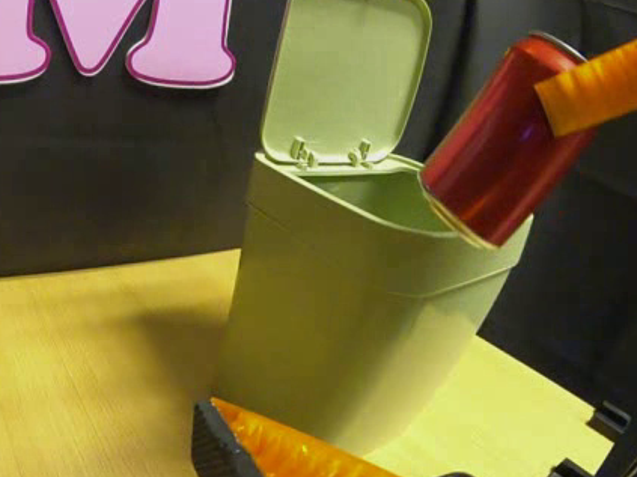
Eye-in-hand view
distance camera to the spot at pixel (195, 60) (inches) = 20.4
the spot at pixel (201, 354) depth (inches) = 20.9
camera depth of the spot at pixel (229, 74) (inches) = 22.3
